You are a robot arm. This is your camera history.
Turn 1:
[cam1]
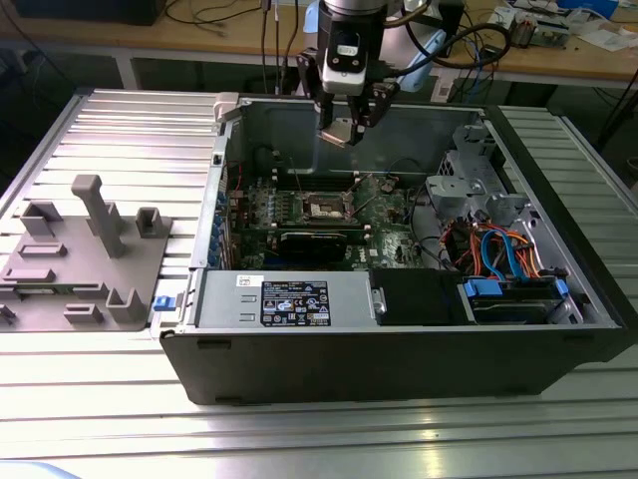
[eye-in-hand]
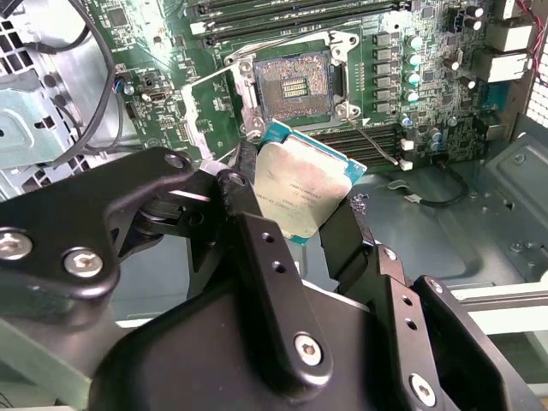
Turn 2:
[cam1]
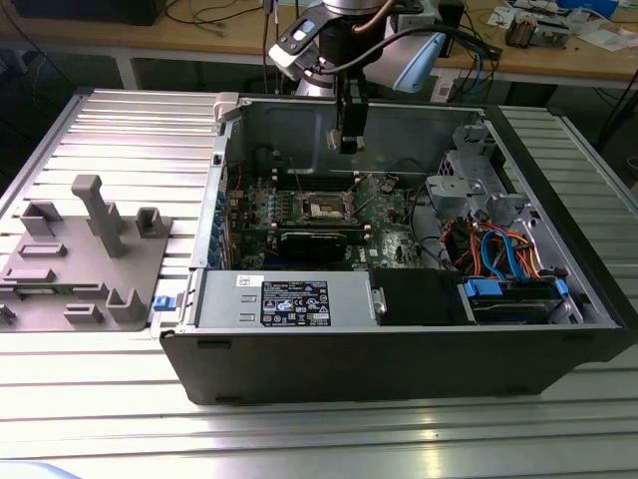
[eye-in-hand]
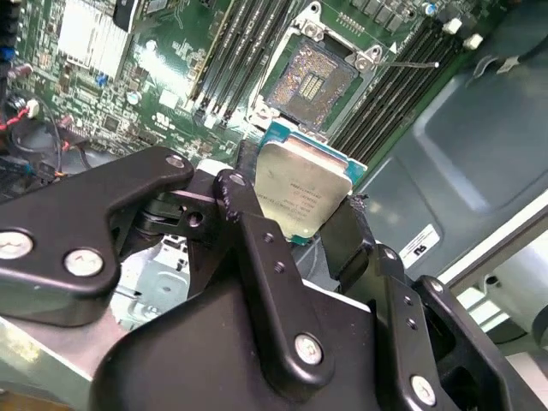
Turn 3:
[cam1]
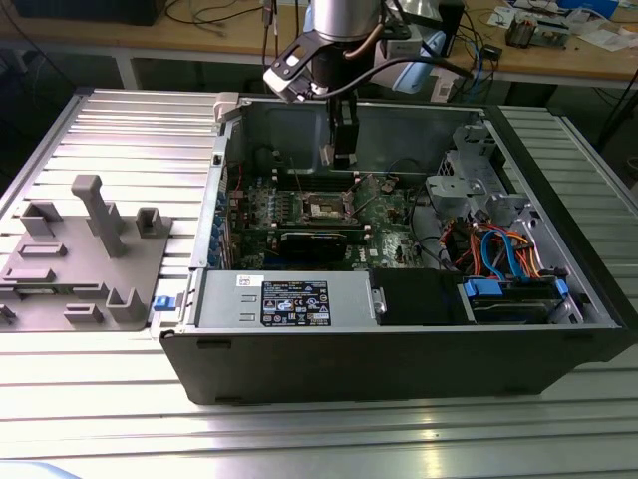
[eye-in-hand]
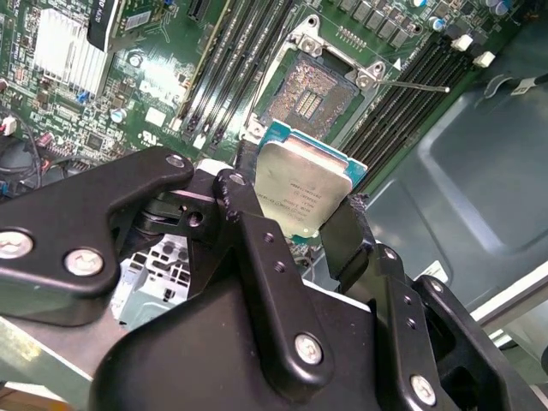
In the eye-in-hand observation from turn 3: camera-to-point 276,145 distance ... 131mm
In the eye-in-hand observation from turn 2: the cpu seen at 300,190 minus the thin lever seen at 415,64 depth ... -110mm
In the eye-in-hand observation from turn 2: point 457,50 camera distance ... 251mm
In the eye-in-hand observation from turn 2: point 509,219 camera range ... 162mm
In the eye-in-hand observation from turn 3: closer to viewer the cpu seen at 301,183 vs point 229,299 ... Point 229,299
